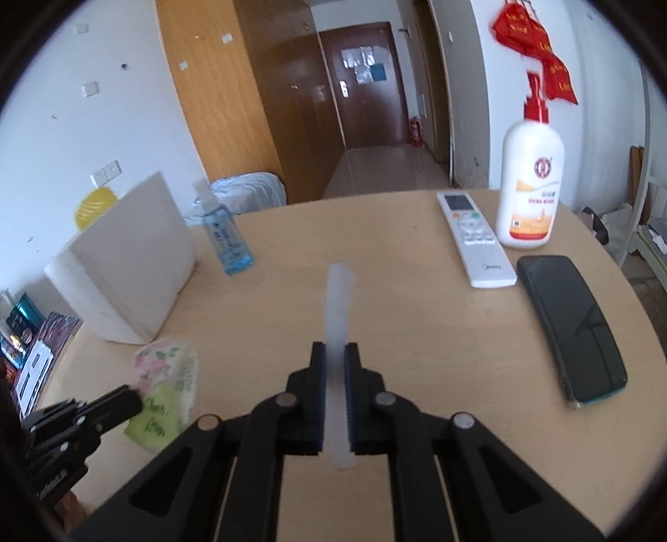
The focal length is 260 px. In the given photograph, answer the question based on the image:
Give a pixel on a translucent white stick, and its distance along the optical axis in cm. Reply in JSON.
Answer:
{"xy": [340, 317], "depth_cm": 12.3}

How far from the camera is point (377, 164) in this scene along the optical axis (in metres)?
2.765

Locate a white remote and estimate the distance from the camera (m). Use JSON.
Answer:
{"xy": [475, 238], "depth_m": 0.235}

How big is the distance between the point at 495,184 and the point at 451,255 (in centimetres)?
137.6

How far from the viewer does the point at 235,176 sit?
154.6cm

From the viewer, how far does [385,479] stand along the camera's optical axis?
12.0cm

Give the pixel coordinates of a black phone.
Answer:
[571,325]

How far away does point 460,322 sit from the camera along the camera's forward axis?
0.635ft

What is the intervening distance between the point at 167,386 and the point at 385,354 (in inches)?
6.11

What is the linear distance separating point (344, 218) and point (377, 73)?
12.234 feet

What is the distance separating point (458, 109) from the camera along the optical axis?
4.522ft

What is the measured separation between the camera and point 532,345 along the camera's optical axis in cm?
15.6

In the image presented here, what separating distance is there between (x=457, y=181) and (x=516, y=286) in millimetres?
2053

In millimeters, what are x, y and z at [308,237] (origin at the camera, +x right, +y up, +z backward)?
(-35, 64, -344)

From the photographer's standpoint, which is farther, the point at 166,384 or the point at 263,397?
the point at 263,397

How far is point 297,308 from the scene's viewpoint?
0.248 metres

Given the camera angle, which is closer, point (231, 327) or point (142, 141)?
point (231, 327)

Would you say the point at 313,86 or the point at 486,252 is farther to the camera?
the point at 313,86

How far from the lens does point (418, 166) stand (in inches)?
99.45

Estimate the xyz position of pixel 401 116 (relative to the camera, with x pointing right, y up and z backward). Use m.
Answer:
(0.986, 2.459, -3.067)

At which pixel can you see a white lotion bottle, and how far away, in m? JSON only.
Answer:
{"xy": [530, 184], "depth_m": 0.182}
